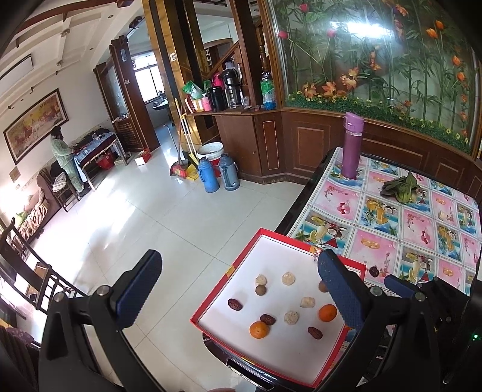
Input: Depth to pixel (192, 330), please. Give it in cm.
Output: 88.8 cm
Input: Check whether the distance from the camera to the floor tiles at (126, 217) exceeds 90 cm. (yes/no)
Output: yes
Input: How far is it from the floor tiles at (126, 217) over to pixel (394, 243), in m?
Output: 2.269 m
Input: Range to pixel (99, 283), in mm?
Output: 1205 mm
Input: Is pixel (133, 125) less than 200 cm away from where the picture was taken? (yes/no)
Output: no
